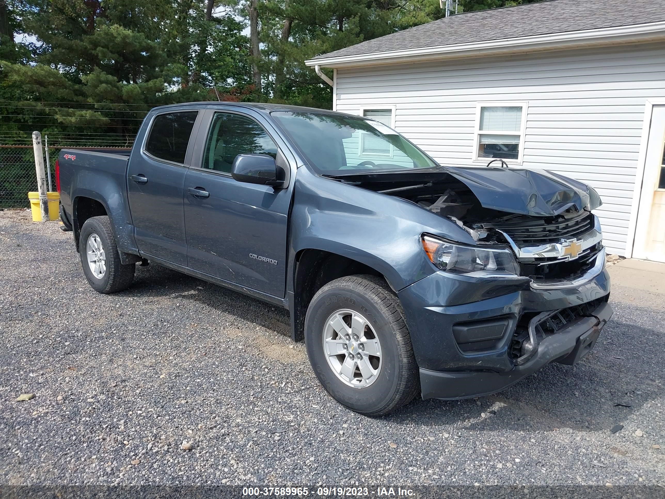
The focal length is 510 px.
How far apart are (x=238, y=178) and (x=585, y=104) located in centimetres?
686

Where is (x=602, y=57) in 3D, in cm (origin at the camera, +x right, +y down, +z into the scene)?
(415, -296, 780)

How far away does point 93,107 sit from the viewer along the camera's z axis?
15.9m

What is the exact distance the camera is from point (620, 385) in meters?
3.58

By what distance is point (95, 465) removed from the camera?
2559 mm

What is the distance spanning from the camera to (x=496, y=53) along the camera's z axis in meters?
8.70

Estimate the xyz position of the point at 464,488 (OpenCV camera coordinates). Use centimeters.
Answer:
(64, 117, 248)

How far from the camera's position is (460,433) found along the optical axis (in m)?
2.96

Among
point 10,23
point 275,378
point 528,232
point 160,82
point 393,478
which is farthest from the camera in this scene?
point 10,23

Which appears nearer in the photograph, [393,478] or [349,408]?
[393,478]

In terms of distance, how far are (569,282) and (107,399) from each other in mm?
2956

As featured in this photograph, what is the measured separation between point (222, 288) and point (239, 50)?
25662 millimetres

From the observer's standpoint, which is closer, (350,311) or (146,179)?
(350,311)

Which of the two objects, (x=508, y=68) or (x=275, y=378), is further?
(x=508, y=68)

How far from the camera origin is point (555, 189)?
3.26 metres

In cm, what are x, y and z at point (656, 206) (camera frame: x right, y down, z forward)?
(481, -63, 752)

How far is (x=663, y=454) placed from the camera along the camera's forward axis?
110 inches

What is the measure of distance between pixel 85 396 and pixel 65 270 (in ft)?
11.8

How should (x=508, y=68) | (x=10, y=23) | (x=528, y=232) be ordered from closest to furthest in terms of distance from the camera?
(x=528, y=232) → (x=508, y=68) → (x=10, y=23)

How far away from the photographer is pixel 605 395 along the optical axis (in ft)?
11.3

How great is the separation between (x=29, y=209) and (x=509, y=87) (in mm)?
10856

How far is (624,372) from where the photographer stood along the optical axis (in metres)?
3.78

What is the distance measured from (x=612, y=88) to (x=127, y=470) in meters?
8.28
